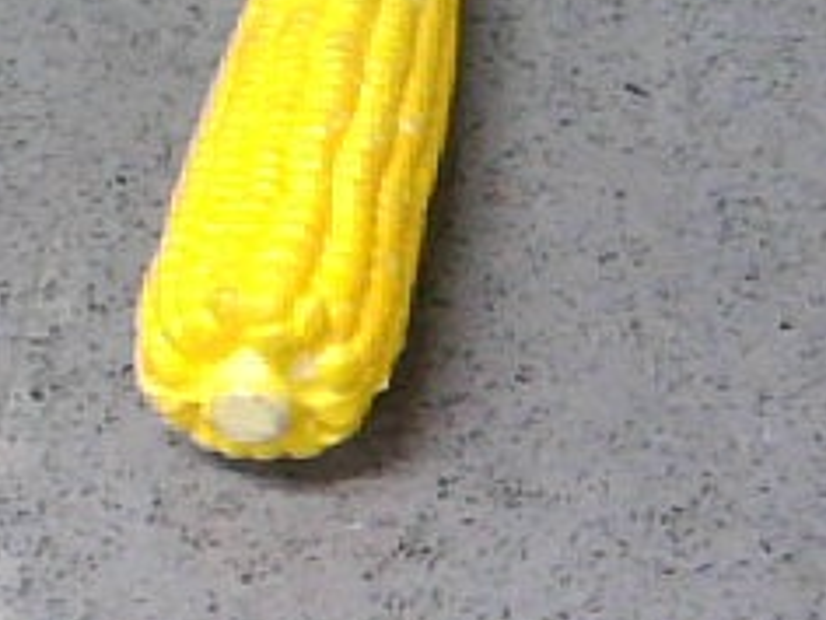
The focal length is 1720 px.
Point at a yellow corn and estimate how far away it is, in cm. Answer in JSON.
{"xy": [278, 295], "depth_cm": 29.4}
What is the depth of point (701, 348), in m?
0.347
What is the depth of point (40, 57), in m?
0.402
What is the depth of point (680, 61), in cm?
39.8
